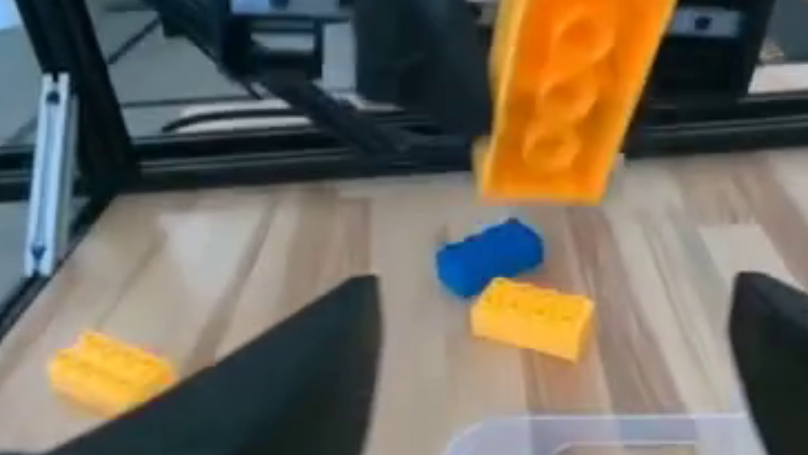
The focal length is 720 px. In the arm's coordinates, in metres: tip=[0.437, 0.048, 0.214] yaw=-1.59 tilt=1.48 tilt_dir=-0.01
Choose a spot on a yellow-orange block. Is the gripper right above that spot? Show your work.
Yellow-orange block: at (573, 61)
Spot straight below the gripper: below the image
Offset right in the image ≈ 0.008 m
Offset up in the image ≈ 0.059 m
Image right, in the arm's axes = (cos(yaw), sin(yaw)) = (cos(-1.59), sin(-1.59)) = (-0.019, -1.000)
Image up, in the arm's axes = (-sin(yaw), cos(yaw)) = (1.000, -0.019)
Move = offset right × image right + offset up × image up = 0.008 × (-0.019, -1.000) + 0.059 × (1.000, -0.019) = (0.059, -0.009) m
New position = tip + move = (0.437, 0.048) + (0.059, -0.009) = (0.496, 0.039) m
Distance to move = √(0.059² + (-0.009)²) = 0.060 m
Lined up (within 0.02 m)? 0.060 ≥ 0.02, so no
